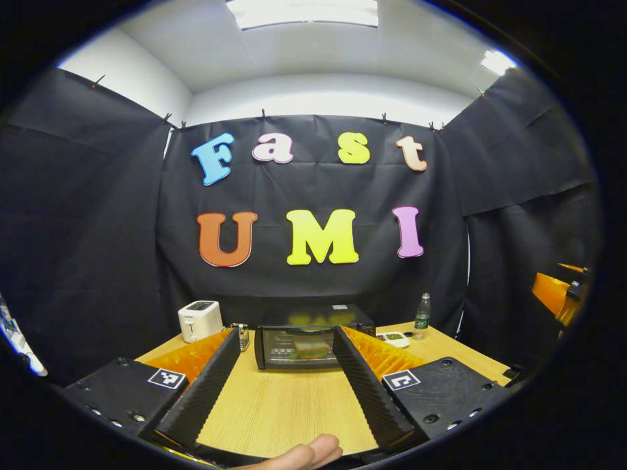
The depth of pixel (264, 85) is 1.256 m.
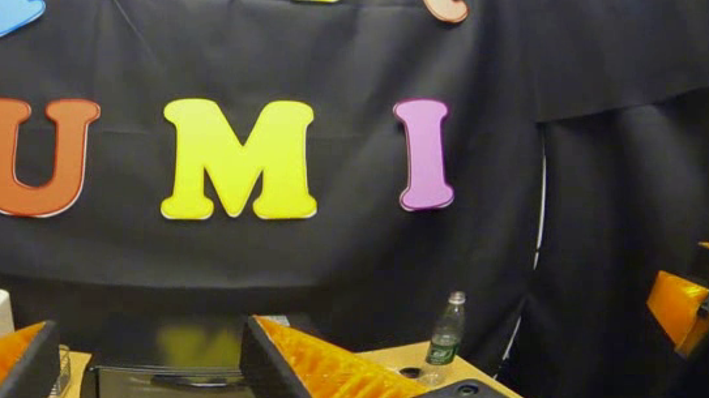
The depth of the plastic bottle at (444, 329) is 0.688 m.
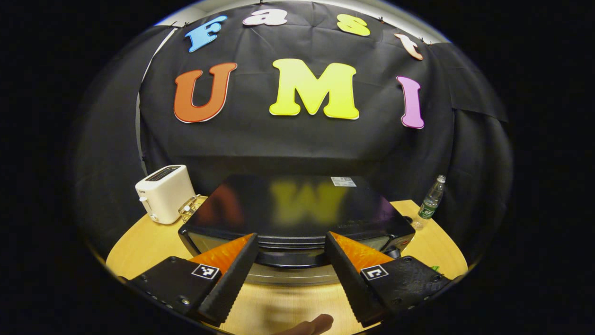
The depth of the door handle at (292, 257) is 0.130 m.
